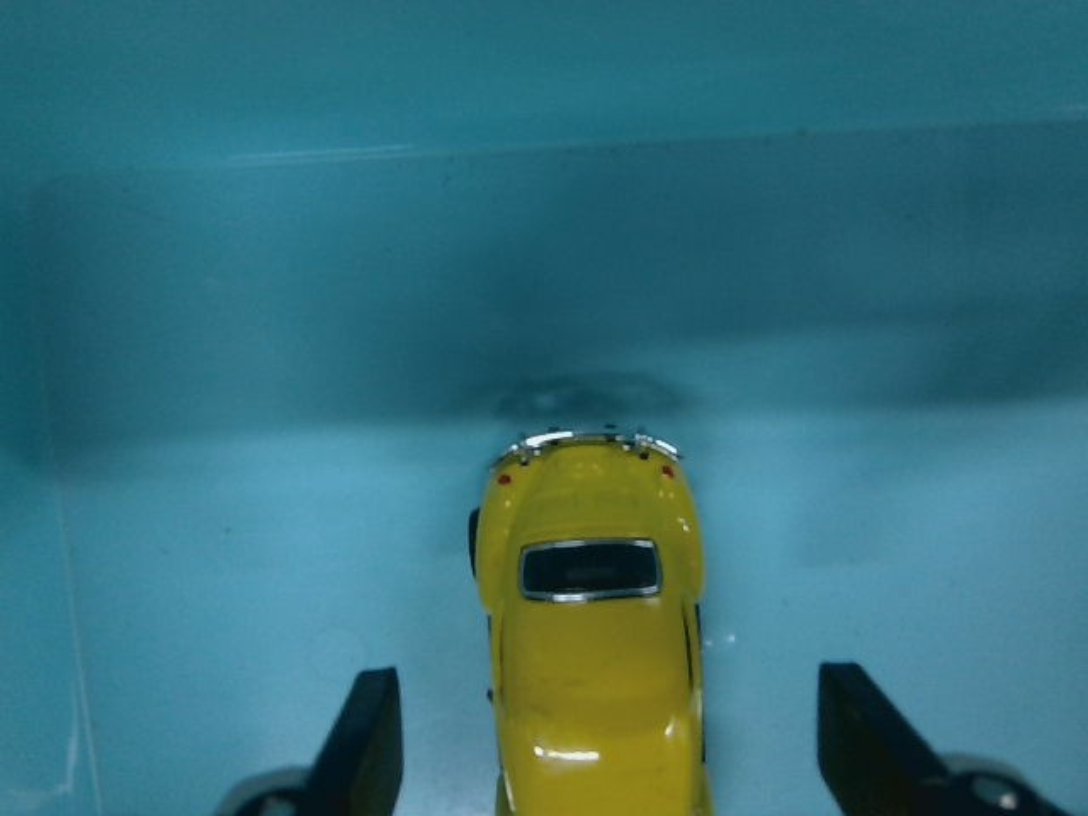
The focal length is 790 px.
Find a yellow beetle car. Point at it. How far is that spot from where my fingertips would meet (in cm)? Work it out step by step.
Where the fingertips would meet: at (607, 698), depth ~ 16.0 cm
Yellow beetle car: at (583, 531), depth ~ 14.5 cm
Forward = object depth - fingertip depth = 14.5 - 16.0 = -1.5 cm
Right of the fingertips ~ -0.5 cm
Down from the fingertips ~ -3.6 cm
Distance = sqrt(forward**2 + right**2 + down**2) = sqrt((-1.5)**2 + (-0.5)**2 + (-3.6)**2) = 3.9 cm
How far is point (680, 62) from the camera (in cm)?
14.6
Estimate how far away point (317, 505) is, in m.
0.178
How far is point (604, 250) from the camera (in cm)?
16.9
